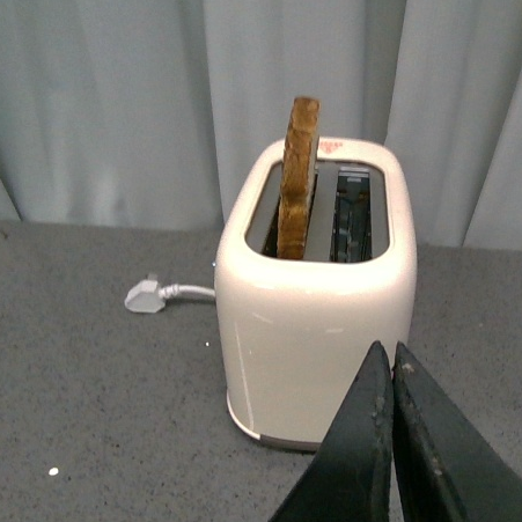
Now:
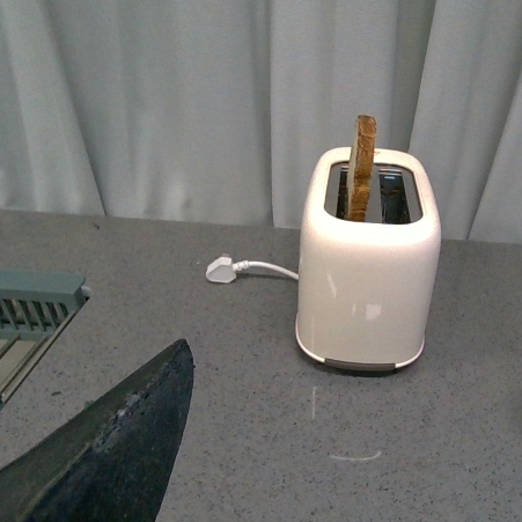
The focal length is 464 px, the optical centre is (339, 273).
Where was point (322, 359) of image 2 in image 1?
[257, 435]
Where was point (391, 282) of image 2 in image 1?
[343, 345]
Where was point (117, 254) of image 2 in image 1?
[23, 272]
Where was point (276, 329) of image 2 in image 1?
[206, 381]
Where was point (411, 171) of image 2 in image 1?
[382, 172]
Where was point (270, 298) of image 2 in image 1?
[205, 333]
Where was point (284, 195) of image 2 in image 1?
[234, 194]
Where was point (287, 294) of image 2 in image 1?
hidden
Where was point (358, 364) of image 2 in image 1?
[305, 442]
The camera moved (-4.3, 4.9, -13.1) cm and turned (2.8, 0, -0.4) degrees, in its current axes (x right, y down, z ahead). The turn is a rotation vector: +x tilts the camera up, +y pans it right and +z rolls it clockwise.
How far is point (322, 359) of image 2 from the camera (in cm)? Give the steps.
In image 1: (257, 435)
Lens distortion: small
With the camera's turn undone = (257, 435) rotated by (-2.8, 0, 0.4) degrees = (254, 460)
Parallax in y = 460 - 359 = 101 px
Pixels from centre = 460 - 273 = 187 px
Depth = (focal length · move down - pixels from centre · move ahead) / parallax = (464 · 4.9 - 187 · (-13.1)) / 101 = (2273.6 - (-2449.7)) / 101 = 4723.3 / 101 = 46.8 cm
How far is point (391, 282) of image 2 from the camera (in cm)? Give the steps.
In image 1: (343, 345)
Lens distortion: small
With the camera's turn undone = (343, 345) rotated by (-2.8, 0, 0.4) degrees = (342, 368)
Parallax in y = 368 - 282 = 86 px
Pixels from centre = 368 - 273 = 95 px
Depth = (focal length · move down - pixels from centre · move ahead) / parallax = (464 · 4.9 - 95 · (-13.1)) / 86 = (2273.6 - (-1244.5)) / 86 = 3518.1 / 86 = 40.9 cm
